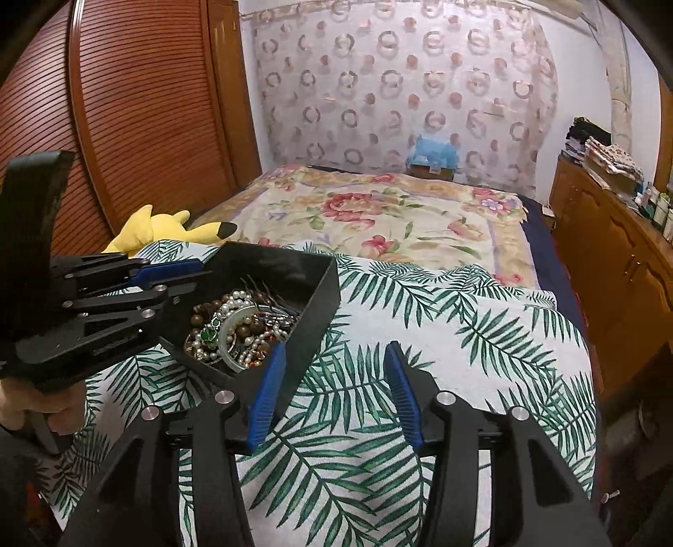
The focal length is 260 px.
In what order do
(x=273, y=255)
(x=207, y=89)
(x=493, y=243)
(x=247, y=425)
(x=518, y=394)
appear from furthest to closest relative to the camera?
(x=207, y=89)
(x=493, y=243)
(x=273, y=255)
(x=518, y=394)
(x=247, y=425)

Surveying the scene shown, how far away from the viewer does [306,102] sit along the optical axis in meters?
1.670

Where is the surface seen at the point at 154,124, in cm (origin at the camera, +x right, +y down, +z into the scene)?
(-73.2, -64.6, 70.6)

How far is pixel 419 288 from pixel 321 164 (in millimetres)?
2036

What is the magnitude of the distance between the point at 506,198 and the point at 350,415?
1.279 meters

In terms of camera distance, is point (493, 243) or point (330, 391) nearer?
point (330, 391)

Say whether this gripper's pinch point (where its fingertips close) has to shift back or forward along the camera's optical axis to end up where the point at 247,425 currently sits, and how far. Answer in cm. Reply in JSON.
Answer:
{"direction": "back", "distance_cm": 6.3}

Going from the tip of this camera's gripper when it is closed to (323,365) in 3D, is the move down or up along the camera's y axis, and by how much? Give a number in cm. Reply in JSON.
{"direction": "down", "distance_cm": 3.1}

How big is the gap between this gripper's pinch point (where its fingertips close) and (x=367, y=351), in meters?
0.091

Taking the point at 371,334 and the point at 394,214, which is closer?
the point at 371,334

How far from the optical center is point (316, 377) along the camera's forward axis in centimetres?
20.1

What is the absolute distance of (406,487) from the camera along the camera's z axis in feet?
0.422

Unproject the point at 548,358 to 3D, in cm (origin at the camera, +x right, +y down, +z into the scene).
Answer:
(20.0, 7.0, 17.4)

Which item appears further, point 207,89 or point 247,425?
point 207,89

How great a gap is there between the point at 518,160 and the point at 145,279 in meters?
2.078

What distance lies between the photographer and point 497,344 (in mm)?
198

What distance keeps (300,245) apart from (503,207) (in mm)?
931

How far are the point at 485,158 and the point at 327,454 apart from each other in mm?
1991

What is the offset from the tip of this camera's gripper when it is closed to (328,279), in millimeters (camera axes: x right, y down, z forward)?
(-6, -40, 76)

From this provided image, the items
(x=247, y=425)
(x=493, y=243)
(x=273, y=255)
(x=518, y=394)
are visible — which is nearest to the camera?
(x=247, y=425)

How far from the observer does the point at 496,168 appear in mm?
1473

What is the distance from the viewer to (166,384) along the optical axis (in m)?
0.199

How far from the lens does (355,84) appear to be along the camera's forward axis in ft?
4.830

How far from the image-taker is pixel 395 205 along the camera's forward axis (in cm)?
101.9

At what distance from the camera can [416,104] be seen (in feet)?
4.754

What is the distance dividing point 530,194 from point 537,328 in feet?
6.309

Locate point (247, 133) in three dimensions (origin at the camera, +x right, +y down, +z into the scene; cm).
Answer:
(-75.3, -129.3, 186.5)
